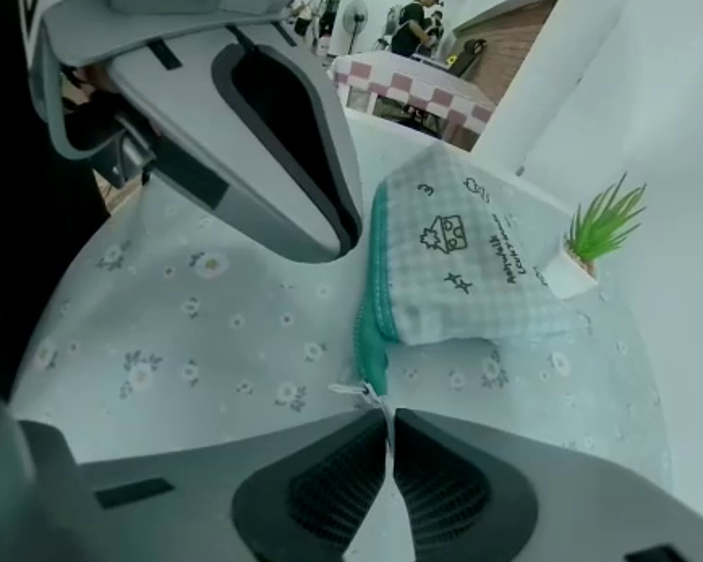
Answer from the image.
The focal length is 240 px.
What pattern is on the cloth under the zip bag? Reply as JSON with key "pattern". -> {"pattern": "floral"}
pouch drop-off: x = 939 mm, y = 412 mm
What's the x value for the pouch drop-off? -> 939 mm
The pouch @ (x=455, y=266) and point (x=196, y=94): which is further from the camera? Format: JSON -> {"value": "pouch @ (x=455, y=266)"}
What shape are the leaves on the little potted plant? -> Long, thin and pointed
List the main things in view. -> Two gripper devices, a checked zip pouch, a small potted plant, a flower-print tablecloth, and a fan and people in the background.
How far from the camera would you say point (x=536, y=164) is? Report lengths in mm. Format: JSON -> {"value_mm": 405}
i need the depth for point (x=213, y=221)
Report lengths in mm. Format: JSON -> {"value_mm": 181}
